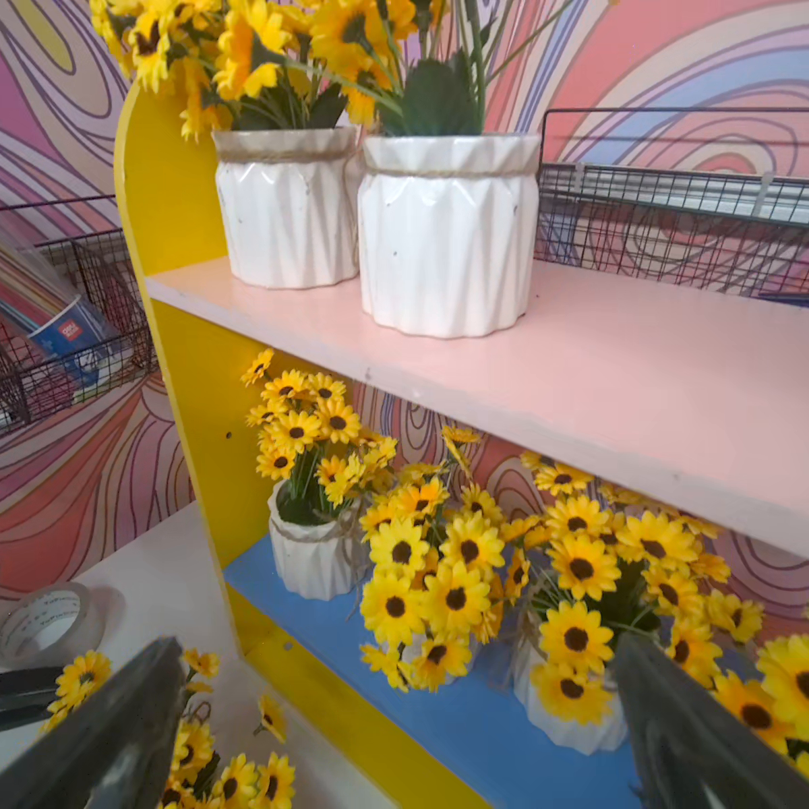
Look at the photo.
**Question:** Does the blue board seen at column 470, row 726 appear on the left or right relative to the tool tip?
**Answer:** Right.

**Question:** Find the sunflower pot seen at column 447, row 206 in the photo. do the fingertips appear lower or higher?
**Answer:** Lower.

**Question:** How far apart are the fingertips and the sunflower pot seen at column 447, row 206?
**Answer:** 164 millimeters.

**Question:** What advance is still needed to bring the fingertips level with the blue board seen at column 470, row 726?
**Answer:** 136 millimeters.

